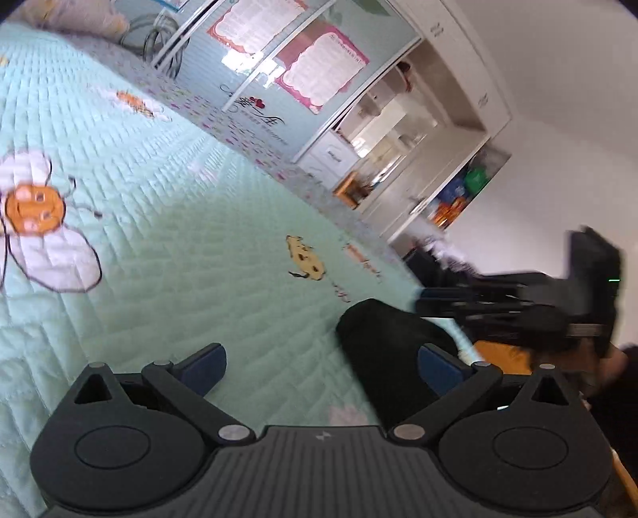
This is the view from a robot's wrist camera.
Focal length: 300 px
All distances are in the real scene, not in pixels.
the spot at pixel (539, 289) / the spot at pixel (564, 351) distance: 6.5 cm
viewer distance to the spot at pixel (564, 351): 19.1 cm
the spot at pixel (147, 60) / the spot at pixel (134, 128) distance: 206.8 cm
distance the spot at pixel (276, 60) to the spot at pixel (296, 360): 230.9 cm
range to the spot at pixel (539, 289): 22.7 cm
the spot at pixel (331, 104) depth (from camera): 209.6 cm
farther from viewpoint the spot at pixel (147, 60) vs the spot at pixel (296, 360): the spot at pixel (147, 60)
